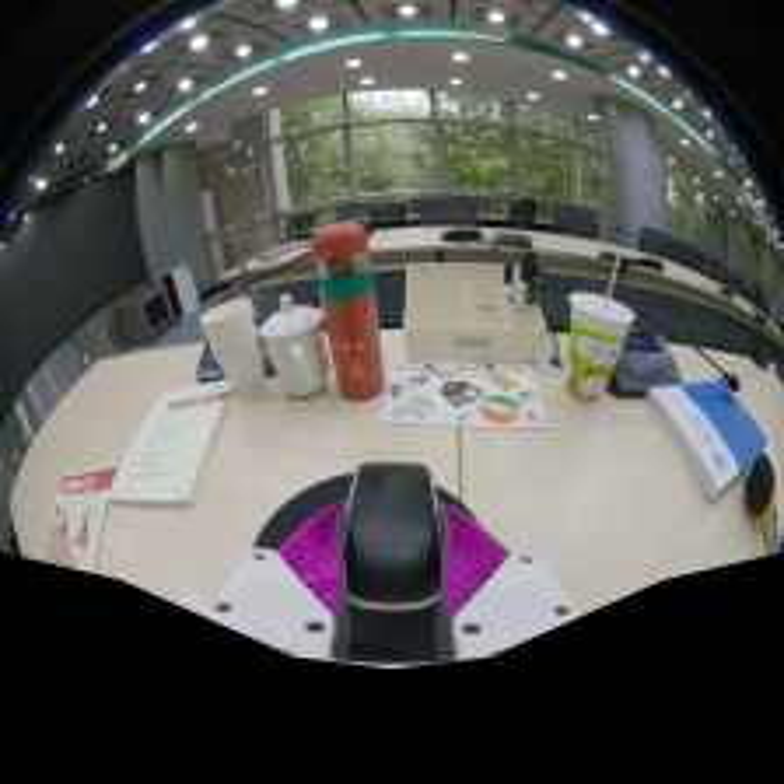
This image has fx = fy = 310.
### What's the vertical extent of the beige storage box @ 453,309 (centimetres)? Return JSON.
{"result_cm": 11.3}

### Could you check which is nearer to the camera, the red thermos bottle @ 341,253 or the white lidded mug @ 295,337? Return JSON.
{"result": "red thermos bottle"}

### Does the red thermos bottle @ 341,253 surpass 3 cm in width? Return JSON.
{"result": true}

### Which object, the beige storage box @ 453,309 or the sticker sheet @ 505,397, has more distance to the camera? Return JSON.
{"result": "beige storage box"}

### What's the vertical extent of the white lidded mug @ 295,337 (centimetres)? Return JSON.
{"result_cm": 12.3}

